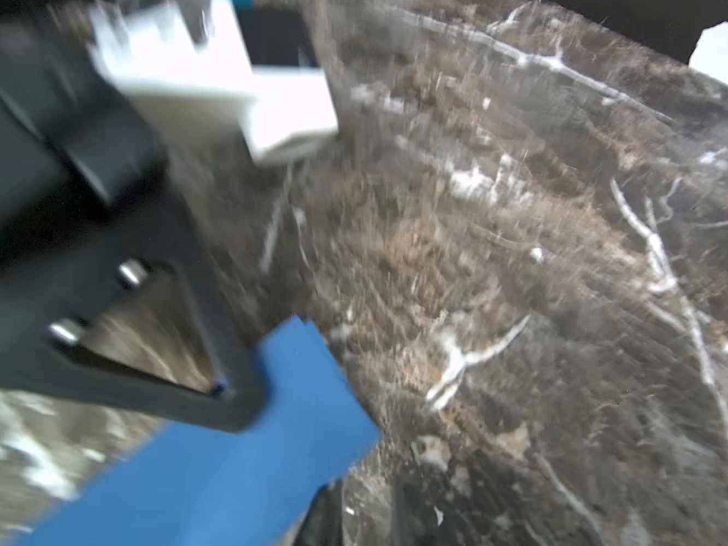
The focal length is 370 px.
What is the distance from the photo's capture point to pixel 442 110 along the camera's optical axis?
0.285 m

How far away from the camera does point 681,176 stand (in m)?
0.250

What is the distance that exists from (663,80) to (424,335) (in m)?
0.303

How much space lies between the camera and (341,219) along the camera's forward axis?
0.744 feet

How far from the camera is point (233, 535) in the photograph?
123 millimetres

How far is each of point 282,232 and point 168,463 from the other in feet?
0.426

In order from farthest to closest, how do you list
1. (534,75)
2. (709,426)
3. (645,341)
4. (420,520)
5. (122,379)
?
(534,75) > (645,341) > (709,426) > (420,520) > (122,379)

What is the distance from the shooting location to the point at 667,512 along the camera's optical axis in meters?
0.147

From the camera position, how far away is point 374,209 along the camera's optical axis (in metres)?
0.231

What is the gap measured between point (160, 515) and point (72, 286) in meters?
0.076

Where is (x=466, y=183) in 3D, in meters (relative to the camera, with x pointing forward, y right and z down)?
(0.244, 0.067, -0.054)

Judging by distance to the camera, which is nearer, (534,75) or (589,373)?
(589,373)

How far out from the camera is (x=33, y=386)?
88mm

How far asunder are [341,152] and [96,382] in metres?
0.201

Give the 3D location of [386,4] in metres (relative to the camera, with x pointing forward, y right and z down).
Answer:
(0.374, 0.022, -0.248)

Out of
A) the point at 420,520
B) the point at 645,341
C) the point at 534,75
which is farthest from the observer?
the point at 534,75

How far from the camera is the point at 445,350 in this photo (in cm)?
18.3

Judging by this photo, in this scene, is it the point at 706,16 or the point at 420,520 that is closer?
the point at 420,520

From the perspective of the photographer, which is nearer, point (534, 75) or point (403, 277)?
point (403, 277)

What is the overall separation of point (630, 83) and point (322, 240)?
0.287m

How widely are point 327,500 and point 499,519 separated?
101 mm

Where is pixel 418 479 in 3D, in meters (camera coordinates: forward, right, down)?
(0.152, 0.023, 0.081)

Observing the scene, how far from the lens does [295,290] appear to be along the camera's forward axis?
0.200 m
